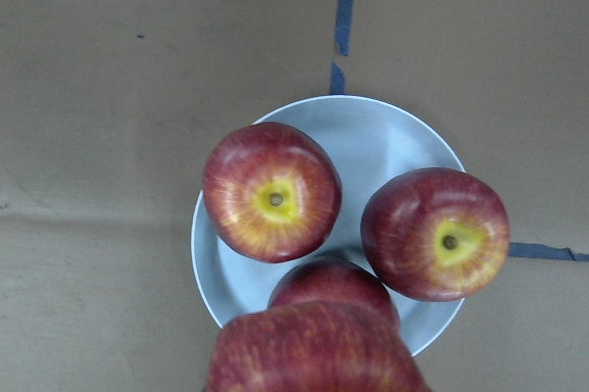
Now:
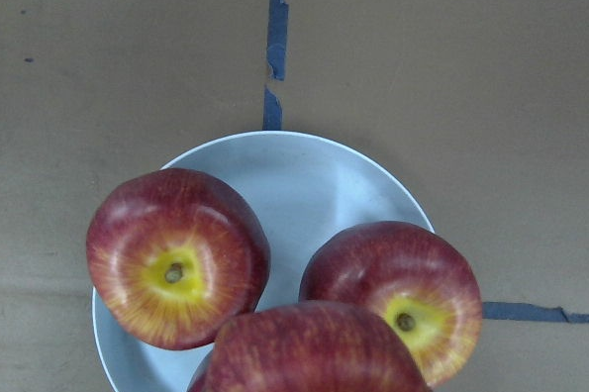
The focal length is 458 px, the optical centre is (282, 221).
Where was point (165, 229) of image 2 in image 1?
[273, 164]
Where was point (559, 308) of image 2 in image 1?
[568, 248]
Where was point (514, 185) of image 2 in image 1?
[532, 146]
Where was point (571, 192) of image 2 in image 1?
[578, 152]
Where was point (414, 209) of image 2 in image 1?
[453, 159]
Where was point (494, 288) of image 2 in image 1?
[514, 231]
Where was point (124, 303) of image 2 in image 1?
[238, 221]
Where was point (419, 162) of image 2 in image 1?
[455, 125]
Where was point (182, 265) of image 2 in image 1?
[282, 193]
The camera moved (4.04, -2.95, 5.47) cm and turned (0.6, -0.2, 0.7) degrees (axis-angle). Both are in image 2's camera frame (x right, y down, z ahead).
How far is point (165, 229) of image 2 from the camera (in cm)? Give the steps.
Match in image 1: (273, 164)
Lens distortion: small
Without the rotation = (273, 164) rotated by (-0.6, 0.2, -0.7) degrees = (274, 169)
Disparity in x = 274 - 165 = 109 px
Pixels from centre = 274 - 282 = -8 px
Depth = (focal length * move right - pixels from centre * move ahead) / disparity = (458 * 4.04 - (-8) * 5.47) / 109 = (1850.32 - (-43.76)) / 109 = 1894.08 / 109 = 17.4 cm
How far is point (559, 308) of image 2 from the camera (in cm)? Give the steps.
Match in image 1: (568, 248)
Lens distortion: small
Without the rotation = (568, 248) rotated by (-0.6, 0.2, -0.7) degrees = (571, 249)
Disparity in y = 249 - 308 = -59 px
Pixels from centre = 249 - 221 = 28 px
Depth = (focal length * move down - pixels from centre * move ahead) / disparity = (458 * (-2.95) - 28 * 5.47) / (-59) = (-1351.1 - 153.16) / (-59) = -1504.26 / (-59) = 25.5 cm
